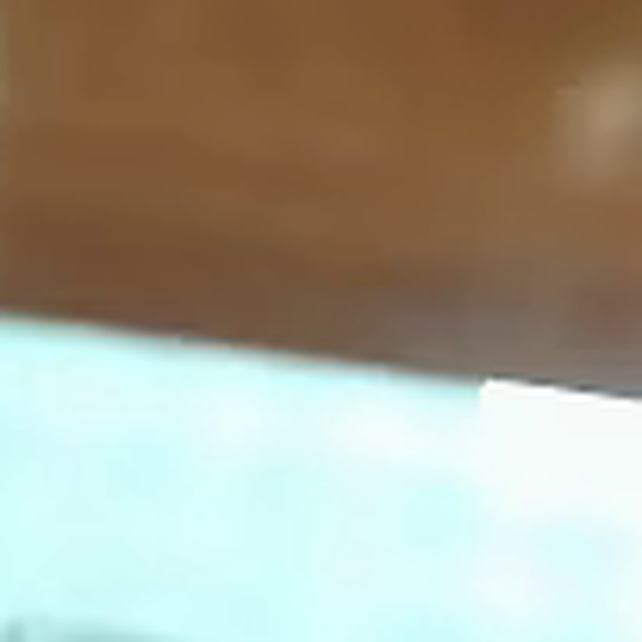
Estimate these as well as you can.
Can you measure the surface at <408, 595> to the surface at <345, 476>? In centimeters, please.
6.8
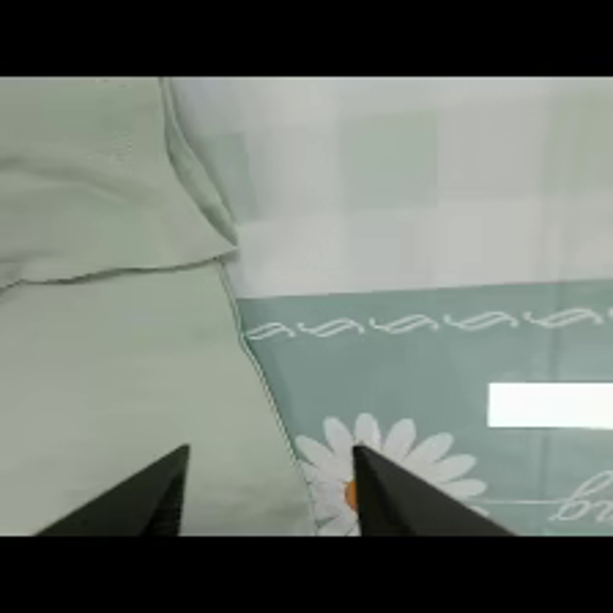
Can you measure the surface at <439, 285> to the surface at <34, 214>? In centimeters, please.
20.2
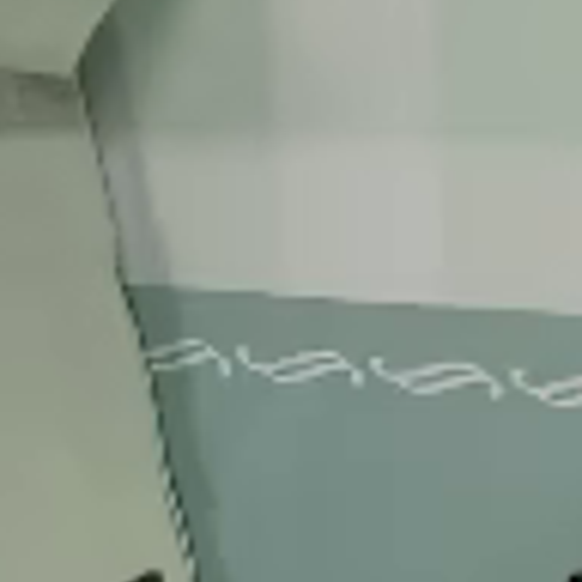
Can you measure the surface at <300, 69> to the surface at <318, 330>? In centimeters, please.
6.6
